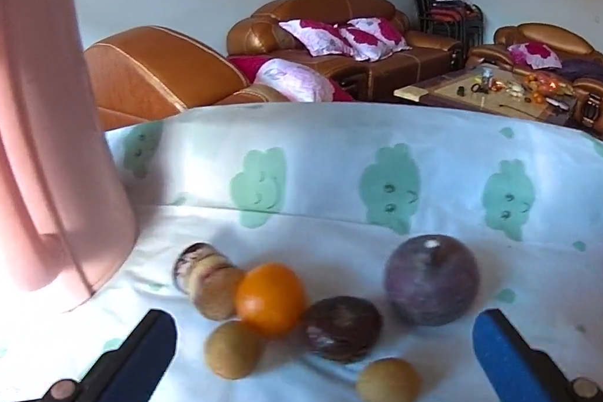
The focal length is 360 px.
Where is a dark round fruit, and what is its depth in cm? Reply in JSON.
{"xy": [341, 326], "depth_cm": 15.5}
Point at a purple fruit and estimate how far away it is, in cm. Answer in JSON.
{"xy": [432, 274], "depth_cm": 15.9}
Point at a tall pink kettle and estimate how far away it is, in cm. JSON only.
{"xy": [20, 152], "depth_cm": 13.0}
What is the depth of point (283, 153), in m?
0.256
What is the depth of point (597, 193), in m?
0.227
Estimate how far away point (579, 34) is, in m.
2.848
